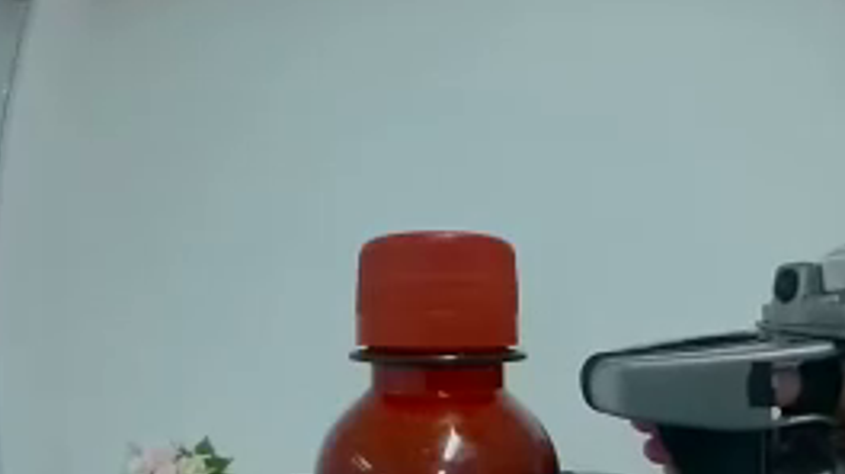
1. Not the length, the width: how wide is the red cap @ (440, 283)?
Around 3.0 centimeters, I'd say.
